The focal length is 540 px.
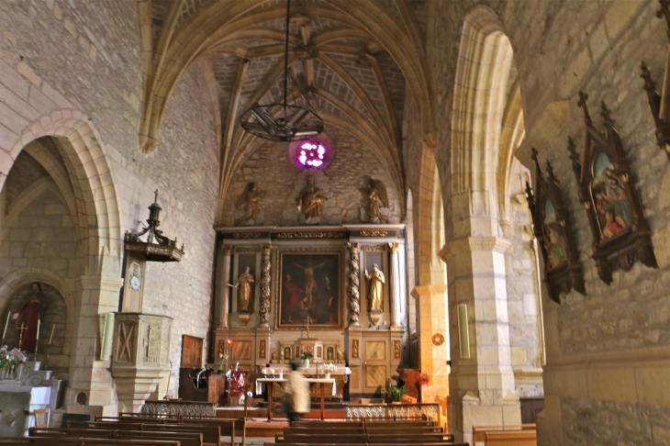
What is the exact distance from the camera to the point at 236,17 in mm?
12352

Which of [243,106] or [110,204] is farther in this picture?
[243,106]

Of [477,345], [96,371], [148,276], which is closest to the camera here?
[477,345]

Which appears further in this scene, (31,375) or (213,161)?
(213,161)

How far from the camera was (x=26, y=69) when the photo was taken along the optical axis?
7.19 metres

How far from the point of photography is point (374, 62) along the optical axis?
48.7ft

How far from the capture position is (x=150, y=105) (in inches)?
431

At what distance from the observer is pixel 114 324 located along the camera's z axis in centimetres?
924

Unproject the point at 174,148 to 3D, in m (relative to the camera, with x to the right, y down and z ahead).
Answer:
(-3.71, -1.73, 12.59)

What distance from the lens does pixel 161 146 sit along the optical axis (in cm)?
1171

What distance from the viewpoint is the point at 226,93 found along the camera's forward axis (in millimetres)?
16219

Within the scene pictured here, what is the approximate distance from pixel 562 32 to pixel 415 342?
11.5m

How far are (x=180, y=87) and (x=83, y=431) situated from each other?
30.7 feet

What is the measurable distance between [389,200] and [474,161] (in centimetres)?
912

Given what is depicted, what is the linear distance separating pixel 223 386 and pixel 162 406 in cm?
466

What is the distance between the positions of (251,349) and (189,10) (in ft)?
30.6

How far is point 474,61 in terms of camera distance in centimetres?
793

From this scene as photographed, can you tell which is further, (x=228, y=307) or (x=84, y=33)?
(x=228, y=307)

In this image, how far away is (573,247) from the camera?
14.2ft

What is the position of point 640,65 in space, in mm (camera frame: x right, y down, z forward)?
(1903, -981, 3389)

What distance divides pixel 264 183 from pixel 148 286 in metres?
7.42

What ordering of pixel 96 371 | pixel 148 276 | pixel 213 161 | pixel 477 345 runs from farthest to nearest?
pixel 213 161 → pixel 148 276 → pixel 96 371 → pixel 477 345

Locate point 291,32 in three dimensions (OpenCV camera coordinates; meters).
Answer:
(-1.18, -5.14, 14.66)
